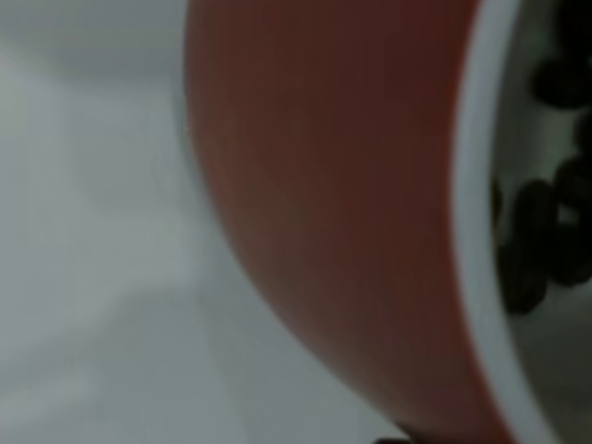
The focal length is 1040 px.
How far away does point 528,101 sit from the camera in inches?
7.10

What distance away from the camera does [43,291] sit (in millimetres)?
162

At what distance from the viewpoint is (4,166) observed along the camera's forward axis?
156mm

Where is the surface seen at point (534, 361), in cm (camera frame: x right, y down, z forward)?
(4.1, 2.4, 18.3)

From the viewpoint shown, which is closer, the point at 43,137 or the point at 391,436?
the point at 43,137

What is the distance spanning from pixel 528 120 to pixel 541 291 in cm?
3.0

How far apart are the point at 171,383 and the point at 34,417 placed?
0.023 m

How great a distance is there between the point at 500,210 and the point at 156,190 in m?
0.061

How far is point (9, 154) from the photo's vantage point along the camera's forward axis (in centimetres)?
15.6

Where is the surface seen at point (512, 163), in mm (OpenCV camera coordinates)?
(37, -10, 182)

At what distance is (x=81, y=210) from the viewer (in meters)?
0.161

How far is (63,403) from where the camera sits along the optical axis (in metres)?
0.168

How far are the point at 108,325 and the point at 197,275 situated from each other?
0.016 metres

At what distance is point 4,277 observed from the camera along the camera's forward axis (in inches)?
6.31

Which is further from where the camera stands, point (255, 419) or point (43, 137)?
point (255, 419)

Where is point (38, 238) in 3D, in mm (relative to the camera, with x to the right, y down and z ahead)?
(-40, 3, 160)

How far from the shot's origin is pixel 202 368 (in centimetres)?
17.2

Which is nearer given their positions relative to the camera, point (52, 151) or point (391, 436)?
point (52, 151)

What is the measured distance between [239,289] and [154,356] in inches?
0.70

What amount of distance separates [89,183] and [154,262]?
17 millimetres

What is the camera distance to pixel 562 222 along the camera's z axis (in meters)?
0.185
